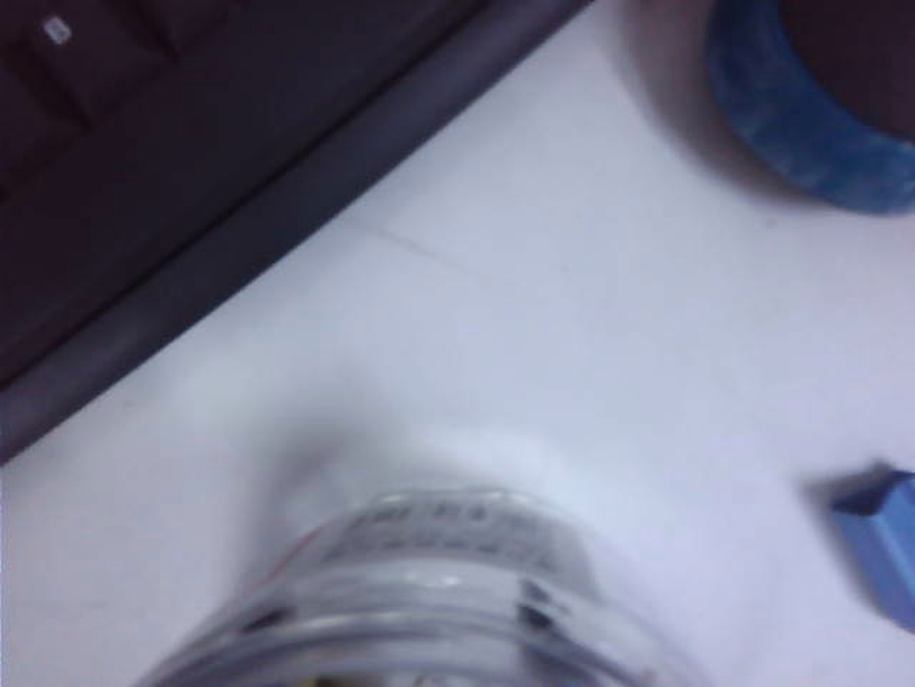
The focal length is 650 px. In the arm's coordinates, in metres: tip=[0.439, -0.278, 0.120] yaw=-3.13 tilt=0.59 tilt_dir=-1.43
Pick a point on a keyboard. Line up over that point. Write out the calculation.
Keyboard: pixel (163, 122)
Going straight down, the gripper lands at: (436, 551)
Gap right in the image: about -0.044 m
Gap up in the image: about 0.075 m
Image right, in the arm's axes = (cos(yaw), sin(yaw)) = (cos(-3.13), sin(-3.13)) = (-1.000, -0.012)
Image up, in the arm's axes = (-sin(yaw), cos(yaw)) = (0.012, -1.000)
Move = gap right * image right + gap up * image up = -0.044 * (-1.000, -0.012) + 0.075 * (0.012, -1.000) = (0.045, -0.074) m
New position = tip + move = (0.439, -0.278) + (0.045, -0.074) = (0.484, -0.352) m
Length of the move = sqrt(0.045^2 + (-0.074)^2) = 0.087 m
Lined up before the move (within 0.02 m)? 0.087 >= 0.02, so no
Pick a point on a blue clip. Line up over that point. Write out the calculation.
Blue clip: pixel (875, 518)
Going straight down, the gripper lands at: (436, 551)
Gap right in the image: about 0.078 m
Gap up in the image: about 0.011 m
Image right, in the arm's axes = (cos(yaw), sin(yaw)) = (cos(-3.13), sin(-3.13)) = (-1.000, -0.012)
Image up, in the arm's axes = (-sin(yaw), cos(yaw)) = (0.012, -1.000)
Move = gap right * image right + gap up * image up = 0.078 * (-1.000, -0.012) + 0.011 * (0.012, -1.000) = (-0.078, -0.012) m
New position = tip + move = (0.439, -0.278) + (-0.078, -0.012) = (0.361, -0.290) m
Length of the move = sqrt((-0.078)^2 + (-0.012)^2) = 0.079 m
Lined up before the move (within 0.02 m)? 0.079 >= 0.02, so no
